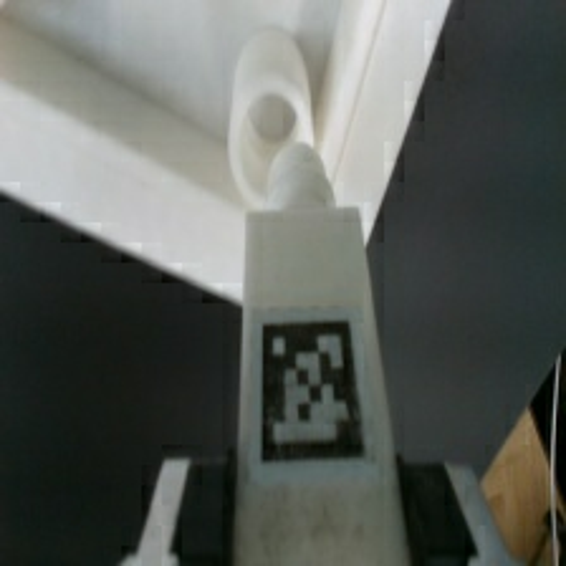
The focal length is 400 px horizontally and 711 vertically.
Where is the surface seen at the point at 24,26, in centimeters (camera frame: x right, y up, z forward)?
(-10.3, 5.5, 15.6)

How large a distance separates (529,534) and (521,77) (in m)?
1.612

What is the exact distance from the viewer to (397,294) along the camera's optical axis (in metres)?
0.212

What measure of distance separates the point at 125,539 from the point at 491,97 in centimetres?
27.7

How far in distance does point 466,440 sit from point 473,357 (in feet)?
0.142

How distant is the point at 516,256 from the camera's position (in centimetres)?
20.6

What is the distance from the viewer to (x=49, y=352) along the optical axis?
0.220m

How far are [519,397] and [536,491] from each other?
1.386m

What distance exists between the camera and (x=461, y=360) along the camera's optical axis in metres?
0.231

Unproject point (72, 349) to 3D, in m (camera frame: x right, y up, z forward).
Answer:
(-0.118, -0.022, 0.220)

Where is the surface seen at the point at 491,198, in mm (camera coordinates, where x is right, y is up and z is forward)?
(99, 22, 193)

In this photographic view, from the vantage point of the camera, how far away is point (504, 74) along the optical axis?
17.2 cm

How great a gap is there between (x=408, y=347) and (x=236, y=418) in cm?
10.4

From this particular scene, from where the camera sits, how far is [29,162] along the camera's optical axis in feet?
0.490

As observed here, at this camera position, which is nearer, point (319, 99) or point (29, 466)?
point (319, 99)

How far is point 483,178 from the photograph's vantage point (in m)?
0.189

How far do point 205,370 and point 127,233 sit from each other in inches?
3.13

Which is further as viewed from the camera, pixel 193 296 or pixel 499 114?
pixel 193 296

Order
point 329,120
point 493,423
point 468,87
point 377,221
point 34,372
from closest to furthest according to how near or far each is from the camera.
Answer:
point 329,120, point 468,87, point 377,221, point 34,372, point 493,423

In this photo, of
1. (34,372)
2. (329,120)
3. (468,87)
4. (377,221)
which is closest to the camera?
(329,120)

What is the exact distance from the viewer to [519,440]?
4.211 feet

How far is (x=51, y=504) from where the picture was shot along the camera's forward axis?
0.884 feet

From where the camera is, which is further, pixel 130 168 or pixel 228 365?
pixel 228 365
